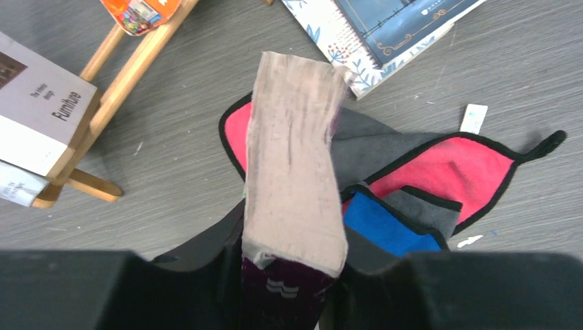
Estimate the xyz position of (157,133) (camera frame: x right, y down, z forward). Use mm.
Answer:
(-184, -51, 419)

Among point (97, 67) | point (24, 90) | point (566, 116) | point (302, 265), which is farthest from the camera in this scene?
point (97, 67)

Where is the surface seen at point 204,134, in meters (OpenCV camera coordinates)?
(-0.113, -0.047, 0.405)

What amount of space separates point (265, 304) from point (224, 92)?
0.35 m

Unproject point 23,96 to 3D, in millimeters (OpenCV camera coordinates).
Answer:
(-260, -71, 289)

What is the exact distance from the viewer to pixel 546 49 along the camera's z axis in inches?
12.64

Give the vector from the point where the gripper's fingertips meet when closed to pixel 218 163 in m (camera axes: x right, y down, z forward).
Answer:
(-0.091, -0.025, 0.253)

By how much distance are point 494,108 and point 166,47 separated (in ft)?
1.39

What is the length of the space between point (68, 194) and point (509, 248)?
1.977 ft

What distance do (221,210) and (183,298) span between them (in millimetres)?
359

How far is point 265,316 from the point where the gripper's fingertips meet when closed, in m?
0.07

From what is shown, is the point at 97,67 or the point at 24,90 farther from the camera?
the point at 97,67

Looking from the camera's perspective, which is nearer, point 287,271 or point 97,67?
point 287,271

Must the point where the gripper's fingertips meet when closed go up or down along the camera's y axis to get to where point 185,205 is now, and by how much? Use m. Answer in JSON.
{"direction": "down", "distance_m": 0.034}

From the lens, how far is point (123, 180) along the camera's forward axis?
0.43 m

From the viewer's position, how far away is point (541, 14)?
321 millimetres

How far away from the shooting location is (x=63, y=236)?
45.7 centimetres

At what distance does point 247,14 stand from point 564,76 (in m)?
0.37

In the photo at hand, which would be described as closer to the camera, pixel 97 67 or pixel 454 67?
pixel 454 67

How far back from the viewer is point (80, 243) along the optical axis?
0.45 m

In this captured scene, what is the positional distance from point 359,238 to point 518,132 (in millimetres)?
337

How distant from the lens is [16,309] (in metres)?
0.03

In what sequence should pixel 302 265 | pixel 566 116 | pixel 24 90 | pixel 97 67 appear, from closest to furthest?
pixel 302 265, pixel 24 90, pixel 566 116, pixel 97 67

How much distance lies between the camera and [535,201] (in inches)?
12.91

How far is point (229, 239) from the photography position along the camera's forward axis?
0.302 feet

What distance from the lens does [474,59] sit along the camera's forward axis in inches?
13.22

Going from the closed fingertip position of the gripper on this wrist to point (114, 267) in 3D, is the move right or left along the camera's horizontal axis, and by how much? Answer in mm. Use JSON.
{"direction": "left", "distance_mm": 18}
